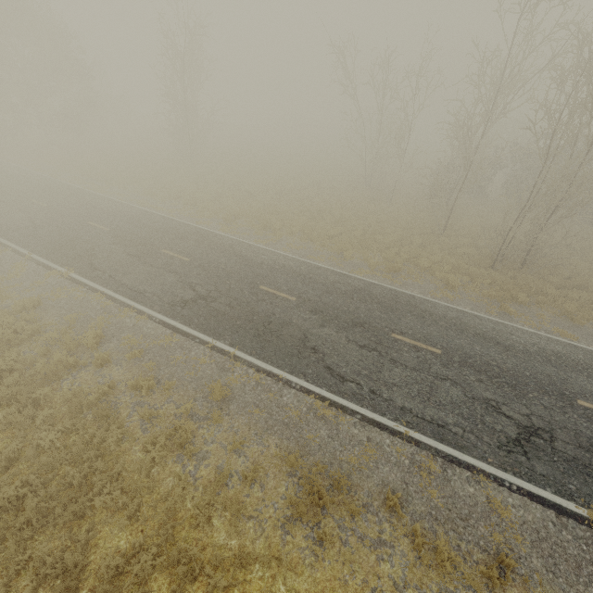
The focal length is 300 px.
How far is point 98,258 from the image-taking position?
13945 millimetres

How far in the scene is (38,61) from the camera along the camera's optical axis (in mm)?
29156

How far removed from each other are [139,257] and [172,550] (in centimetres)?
1222

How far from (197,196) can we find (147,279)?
11.7 m

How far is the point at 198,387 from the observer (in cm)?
891

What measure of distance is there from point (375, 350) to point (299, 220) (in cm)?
1218

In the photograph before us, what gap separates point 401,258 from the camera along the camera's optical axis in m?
16.8

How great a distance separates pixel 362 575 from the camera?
577 centimetres

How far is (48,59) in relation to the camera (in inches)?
1112

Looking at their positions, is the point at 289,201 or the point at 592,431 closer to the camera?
the point at 592,431

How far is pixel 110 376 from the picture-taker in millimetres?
8977

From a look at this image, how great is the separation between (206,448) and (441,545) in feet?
18.0

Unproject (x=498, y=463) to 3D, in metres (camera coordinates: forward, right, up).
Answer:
(7.59, 5.16, -4.28)

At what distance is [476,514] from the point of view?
6.77m

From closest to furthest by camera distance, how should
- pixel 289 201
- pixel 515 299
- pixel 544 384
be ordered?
1. pixel 544 384
2. pixel 515 299
3. pixel 289 201

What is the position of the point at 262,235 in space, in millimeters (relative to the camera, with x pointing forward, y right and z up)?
(18156, -2071, 3716)

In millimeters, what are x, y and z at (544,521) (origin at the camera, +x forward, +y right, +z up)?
(6758, 5649, -5121)

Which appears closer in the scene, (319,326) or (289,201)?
(319,326)

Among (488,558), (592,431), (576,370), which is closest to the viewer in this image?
(488,558)

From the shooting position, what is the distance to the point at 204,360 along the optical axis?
9578 mm

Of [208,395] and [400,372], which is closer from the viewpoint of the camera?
[208,395]
